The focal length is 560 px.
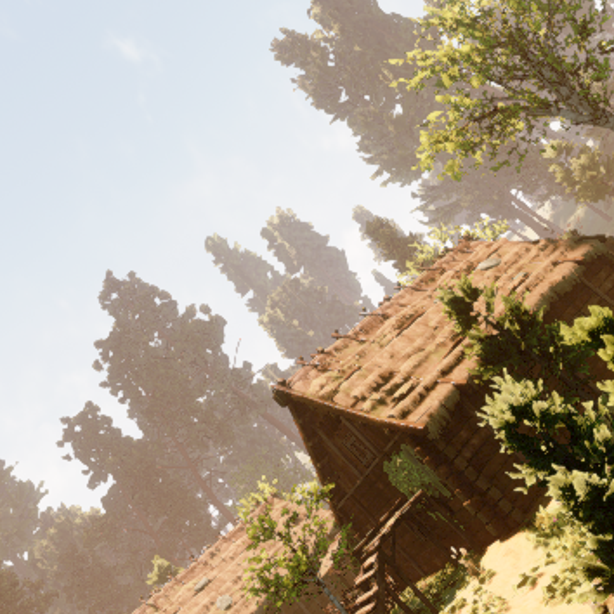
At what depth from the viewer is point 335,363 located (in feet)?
66.4

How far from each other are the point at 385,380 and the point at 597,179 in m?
43.6

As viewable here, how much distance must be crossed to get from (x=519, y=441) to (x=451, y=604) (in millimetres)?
9416

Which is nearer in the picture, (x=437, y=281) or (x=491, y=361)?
(x=491, y=361)

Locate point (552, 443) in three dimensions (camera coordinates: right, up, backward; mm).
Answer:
(2922, -1592, -6625)

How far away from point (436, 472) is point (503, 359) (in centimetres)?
361

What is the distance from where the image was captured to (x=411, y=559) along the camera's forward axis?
1965 cm

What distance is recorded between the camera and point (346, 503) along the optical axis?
21416mm

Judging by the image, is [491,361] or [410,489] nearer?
[491,361]

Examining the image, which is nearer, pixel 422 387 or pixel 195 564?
pixel 422 387

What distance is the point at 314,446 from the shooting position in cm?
2099

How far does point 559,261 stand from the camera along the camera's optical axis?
20.9m

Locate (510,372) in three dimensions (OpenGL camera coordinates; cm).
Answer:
(648, -200, -1757)

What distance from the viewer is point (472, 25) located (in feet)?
81.1

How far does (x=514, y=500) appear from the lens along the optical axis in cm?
1513

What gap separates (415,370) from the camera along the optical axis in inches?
706

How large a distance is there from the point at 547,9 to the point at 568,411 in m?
26.4

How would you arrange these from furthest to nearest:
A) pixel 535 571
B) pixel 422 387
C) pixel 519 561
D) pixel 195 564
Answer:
pixel 195 564 → pixel 422 387 → pixel 519 561 → pixel 535 571

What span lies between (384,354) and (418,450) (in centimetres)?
455

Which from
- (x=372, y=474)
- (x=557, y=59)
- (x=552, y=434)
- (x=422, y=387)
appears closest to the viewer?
(x=552, y=434)

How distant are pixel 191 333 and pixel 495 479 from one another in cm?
6770

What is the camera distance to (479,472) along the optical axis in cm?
1540

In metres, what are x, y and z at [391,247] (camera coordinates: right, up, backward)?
(9.42, 6.80, -60.93)
